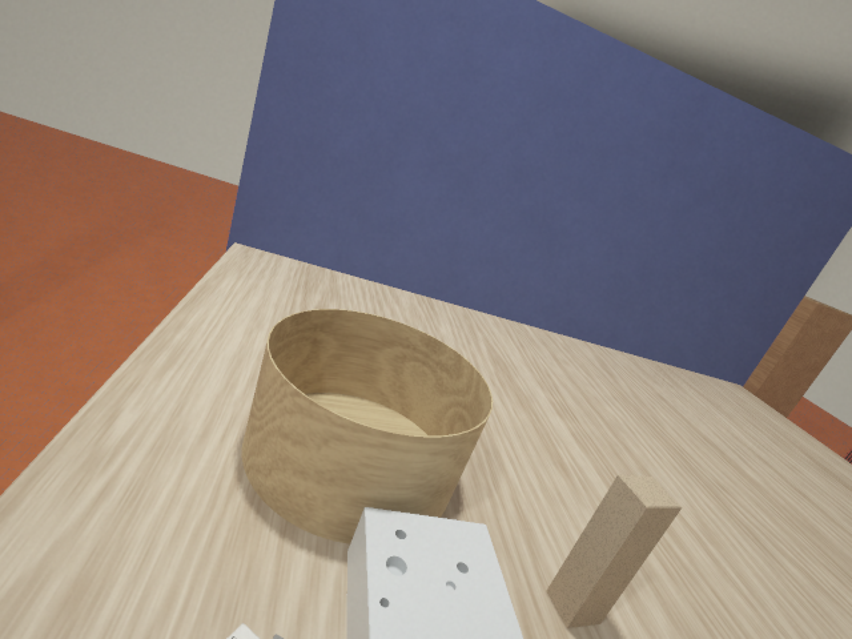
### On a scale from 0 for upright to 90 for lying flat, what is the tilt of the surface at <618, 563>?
0 degrees

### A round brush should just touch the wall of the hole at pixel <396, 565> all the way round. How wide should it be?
1.3 cm

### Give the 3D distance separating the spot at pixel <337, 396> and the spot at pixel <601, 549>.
27.3 cm

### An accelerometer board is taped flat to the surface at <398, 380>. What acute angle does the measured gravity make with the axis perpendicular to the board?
90 degrees

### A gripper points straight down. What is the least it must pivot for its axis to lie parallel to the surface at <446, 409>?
0 degrees

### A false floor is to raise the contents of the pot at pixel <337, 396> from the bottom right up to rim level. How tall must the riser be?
9.3 cm

